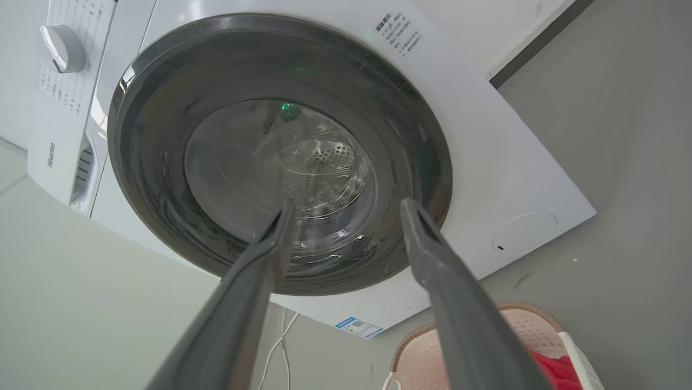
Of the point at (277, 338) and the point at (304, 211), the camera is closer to the point at (304, 211).
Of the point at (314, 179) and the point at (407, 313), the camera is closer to the point at (314, 179).
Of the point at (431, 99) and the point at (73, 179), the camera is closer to the point at (431, 99).
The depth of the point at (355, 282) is 519 mm.
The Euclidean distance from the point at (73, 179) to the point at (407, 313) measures 736 mm.
